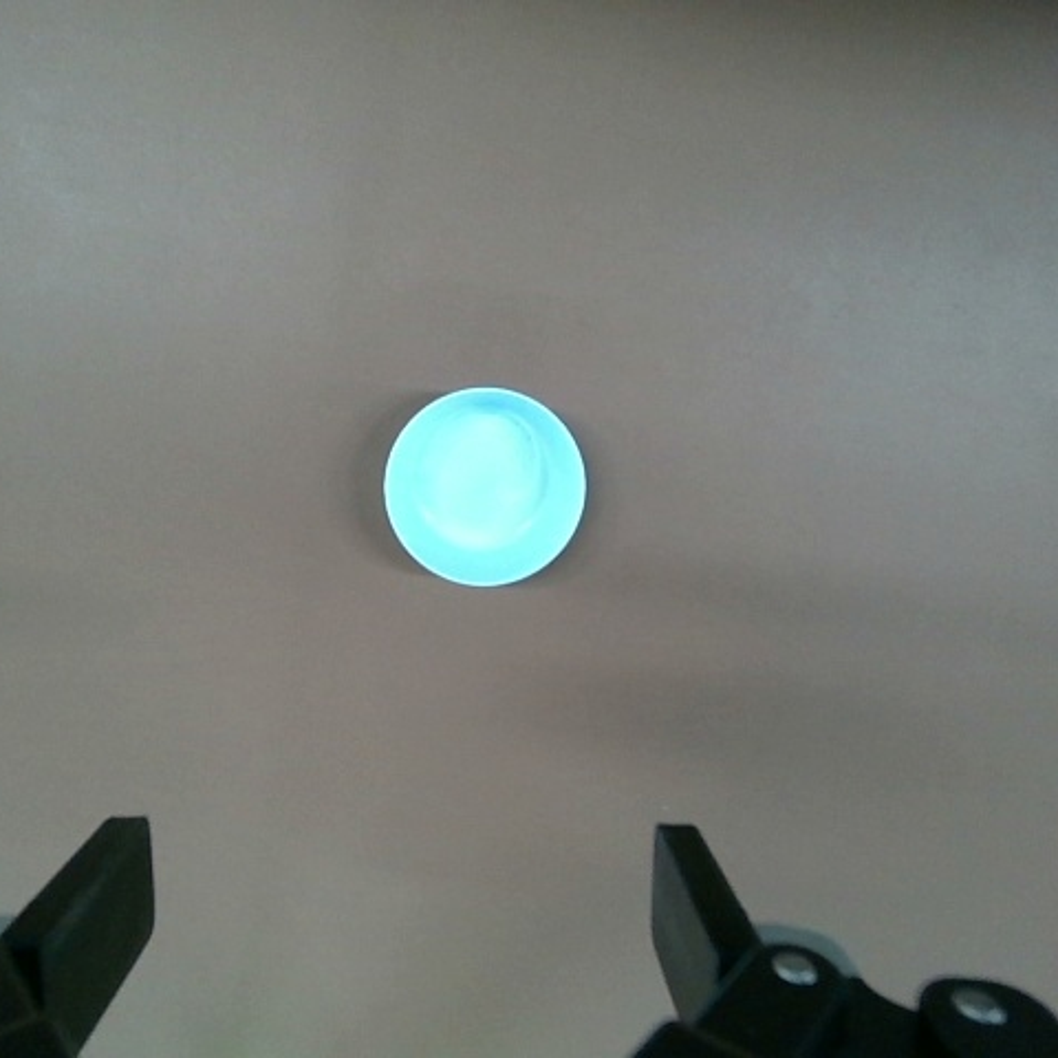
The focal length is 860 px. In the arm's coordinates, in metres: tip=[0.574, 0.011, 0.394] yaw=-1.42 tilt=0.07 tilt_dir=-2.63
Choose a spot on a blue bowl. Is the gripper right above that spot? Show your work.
Blue bowl: at (483, 483)
Going straight down, the gripper lands at: (427, 517)
Error right in the image ≈ 0.037 m
Error up in the image ≈ 0.020 m
Image right, in the arm's axes = (cos(yaw), sin(yaw)) = (cos(-1.42), sin(-1.42)) = (0.150, -0.989)
Image up, in the arm's axes = (-sin(yaw), cos(yaw)) = (0.989, 0.150)
Move = error right * image right + error up * image up = 0.037 * (0.150, -0.989) + 0.020 * (0.989, 0.150) = (0.025, -0.034) m
Target = tip + move = (0.574, 0.011) + (0.025, -0.034) = (0.599, -0.023) m
Length of the move = sqrt(0.025^2 + (-0.034)^2) = 0.042 m
Lined up (within 0.02 m)? 0.042 >= 0.02, so no
